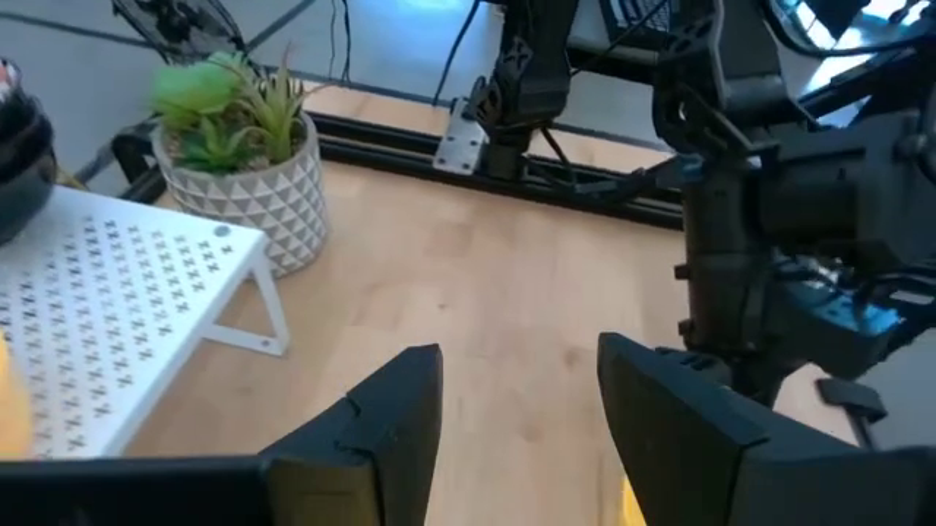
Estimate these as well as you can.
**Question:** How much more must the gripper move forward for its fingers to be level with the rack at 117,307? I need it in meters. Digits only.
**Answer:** 0.143

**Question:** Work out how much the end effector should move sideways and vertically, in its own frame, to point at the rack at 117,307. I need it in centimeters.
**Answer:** left 21.0 / down 5.5

